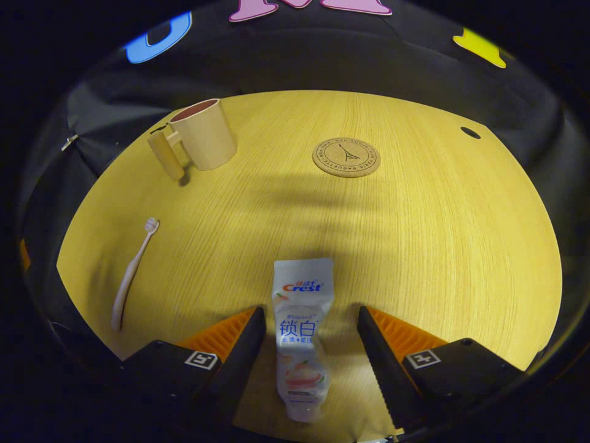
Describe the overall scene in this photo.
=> A wide-angle view looks down on a light wooden table holding a mug, a toothbrush, a round coaster-like disc and a tube of Crest toothpaste. Two black and orange gripper fingers reach in from the bottom, on either side of the tube. Dark fabric surrounds the table, with parts of colourful letters showing at the top.
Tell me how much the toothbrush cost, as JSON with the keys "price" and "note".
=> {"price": null, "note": "The photo doesn't show what the toothbrush cost, so I can't tell."}
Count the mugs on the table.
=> One mug
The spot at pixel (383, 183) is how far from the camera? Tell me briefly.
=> About 21.9 cm from the camera.
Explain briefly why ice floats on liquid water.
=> Ice floats because water expands as it freezes, making ice less dense than liquid water.
